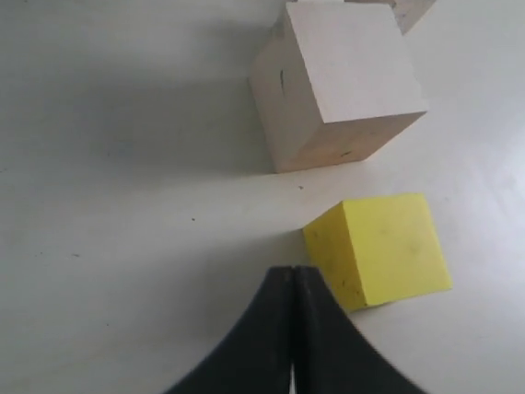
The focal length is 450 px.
Prompt: Suppose the picture is drawn on a screen starting at its top row. Which shows up first, the yellow cube @ x=375, y=250 or the large pale wood cube @ x=336, y=89?
Response: the large pale wood cube

Prompt: Which is nearer to bumping into the top border of the picture: the large pale wood cube @ x=336, y=89 or the yellow cube @ x=375, y=250?
Response: the large pale wood cube

